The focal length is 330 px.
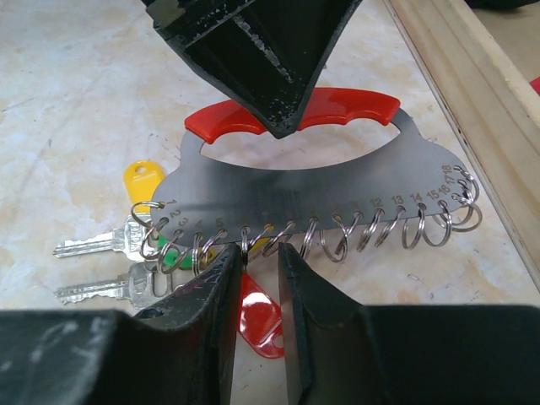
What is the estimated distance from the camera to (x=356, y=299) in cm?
17.1

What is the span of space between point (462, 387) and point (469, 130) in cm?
25.6

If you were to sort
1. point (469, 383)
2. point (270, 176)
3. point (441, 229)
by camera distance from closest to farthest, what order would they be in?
point (469, 383) < point (270, 176) < point (441, 229)

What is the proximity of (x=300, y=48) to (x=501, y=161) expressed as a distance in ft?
0.546

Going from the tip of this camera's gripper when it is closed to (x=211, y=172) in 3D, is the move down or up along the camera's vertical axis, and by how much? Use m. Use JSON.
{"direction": "up", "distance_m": 0.036}

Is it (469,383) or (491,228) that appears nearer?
(469,383)

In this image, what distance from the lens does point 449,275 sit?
0.611ft

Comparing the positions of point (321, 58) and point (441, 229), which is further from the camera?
point (441, 229)

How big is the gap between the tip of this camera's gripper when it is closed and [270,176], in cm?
3.4

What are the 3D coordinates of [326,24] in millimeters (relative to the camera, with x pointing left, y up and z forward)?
(-20, 65, 118)

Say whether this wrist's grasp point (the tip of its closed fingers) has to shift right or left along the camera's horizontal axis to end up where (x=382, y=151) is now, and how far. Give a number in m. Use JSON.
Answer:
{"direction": "right", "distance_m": 0.060}

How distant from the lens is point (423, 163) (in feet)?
0.527

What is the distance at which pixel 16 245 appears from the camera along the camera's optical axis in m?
0.162

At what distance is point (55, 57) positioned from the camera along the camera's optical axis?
23.8 centimetres

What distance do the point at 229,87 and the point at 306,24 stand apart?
0.036m

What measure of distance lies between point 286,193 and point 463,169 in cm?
8.8

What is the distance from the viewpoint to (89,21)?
0.266 meters

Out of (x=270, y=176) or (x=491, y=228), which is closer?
(x=270, y=176)

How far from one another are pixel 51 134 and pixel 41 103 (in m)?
0.030

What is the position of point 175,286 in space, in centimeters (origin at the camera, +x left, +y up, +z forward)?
(4.6, -3.9, 16.0)

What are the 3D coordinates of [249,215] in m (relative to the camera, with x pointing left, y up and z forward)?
(0.009, -0.004, 0.145)

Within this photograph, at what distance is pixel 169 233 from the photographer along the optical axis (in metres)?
0.141

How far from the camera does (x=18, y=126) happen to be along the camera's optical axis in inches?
7.90

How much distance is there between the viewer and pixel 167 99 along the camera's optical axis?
23.0 centimetres

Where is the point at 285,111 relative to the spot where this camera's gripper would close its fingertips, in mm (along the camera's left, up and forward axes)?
(-11, 64, 5)

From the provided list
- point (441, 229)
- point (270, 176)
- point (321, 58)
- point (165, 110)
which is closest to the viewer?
point (321, 58)

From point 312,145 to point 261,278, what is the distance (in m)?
0.102
